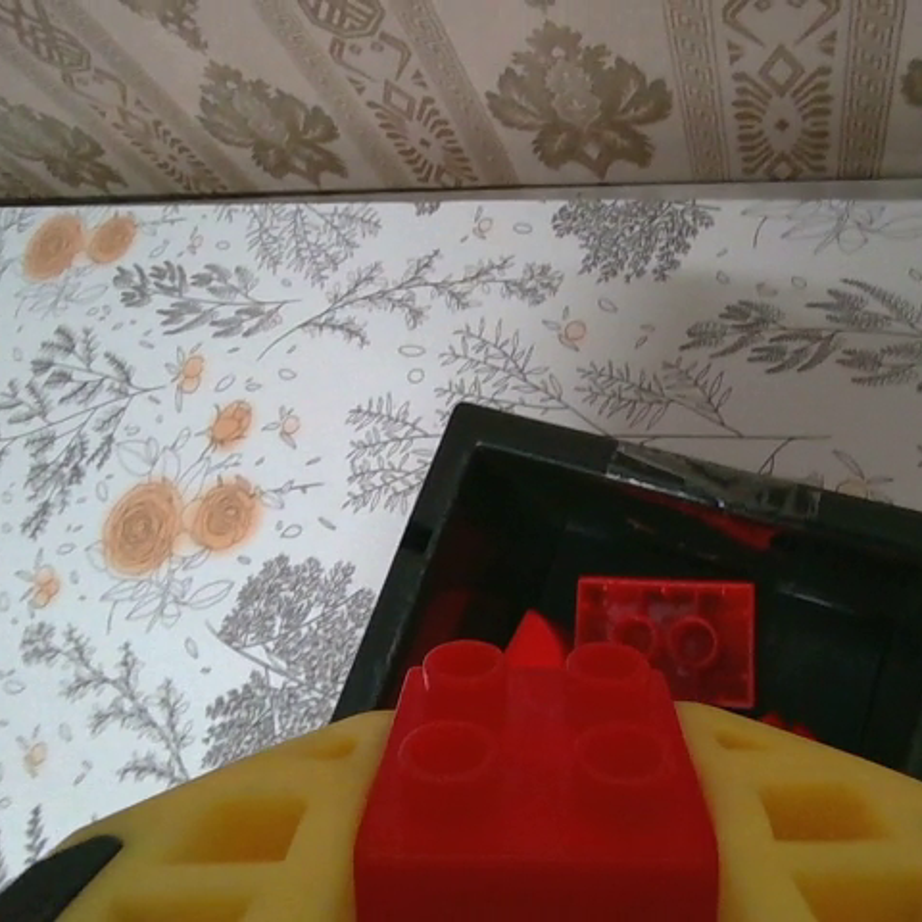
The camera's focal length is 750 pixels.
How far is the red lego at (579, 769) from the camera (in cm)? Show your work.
Actual size: about 3.1 cm
Edge pixels: (379, 769), (694, 769)
Size in the image = 694 - 379 = 315 px
Depth = focal length * actual size / size in the image = 750 * 3.1 / 315 = 7.4 cm
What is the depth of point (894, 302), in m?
0.23
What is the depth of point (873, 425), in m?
0.23
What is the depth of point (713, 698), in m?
0.19
